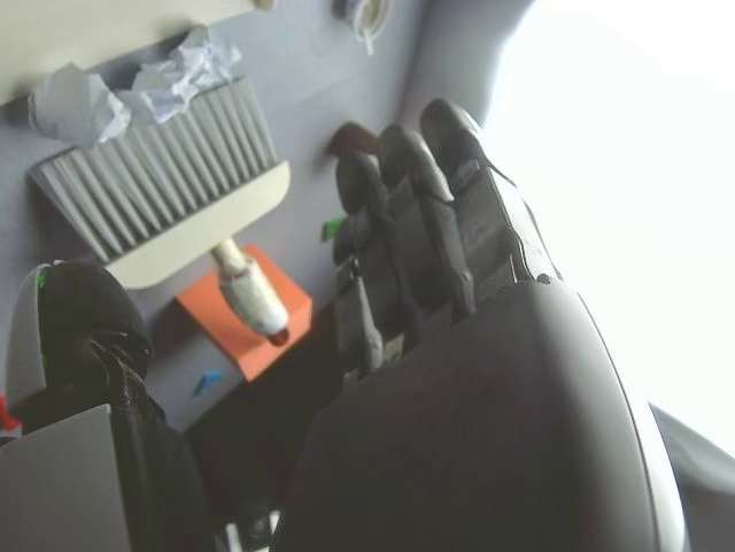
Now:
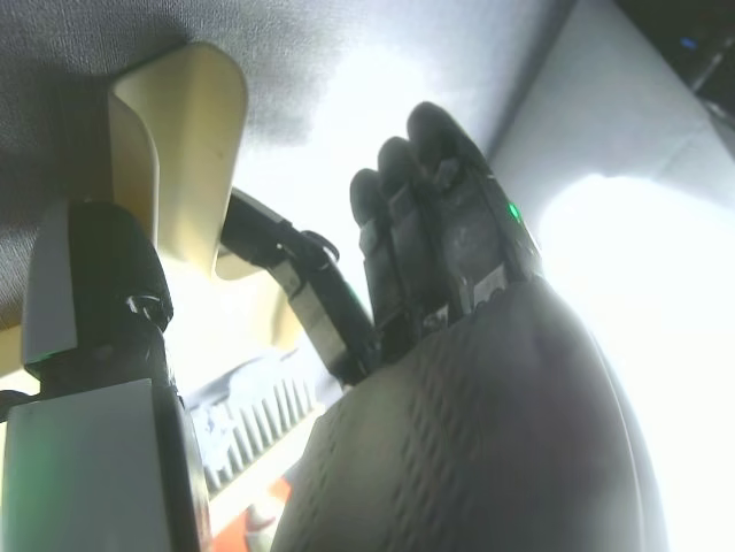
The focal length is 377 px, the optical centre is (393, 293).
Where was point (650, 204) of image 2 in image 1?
out of view
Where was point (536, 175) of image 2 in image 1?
out of view
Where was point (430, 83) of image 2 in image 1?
out of view
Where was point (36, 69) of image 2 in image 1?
out of view
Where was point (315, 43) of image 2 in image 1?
out of view
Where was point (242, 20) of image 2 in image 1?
out of view
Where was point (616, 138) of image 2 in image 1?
out of view
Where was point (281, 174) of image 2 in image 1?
out of view
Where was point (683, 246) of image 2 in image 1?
out of view
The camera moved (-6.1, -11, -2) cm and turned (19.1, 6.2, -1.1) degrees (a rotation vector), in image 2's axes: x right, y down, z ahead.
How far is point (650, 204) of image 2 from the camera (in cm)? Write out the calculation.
Same point in image 1: out of view, so can't triangulate
Depth by eye ≈ 30.8 cm
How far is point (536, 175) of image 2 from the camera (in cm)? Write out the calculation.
Same point in image 1: out of view, so can't triangulate
Depth by eye ≈ 37.3 cm
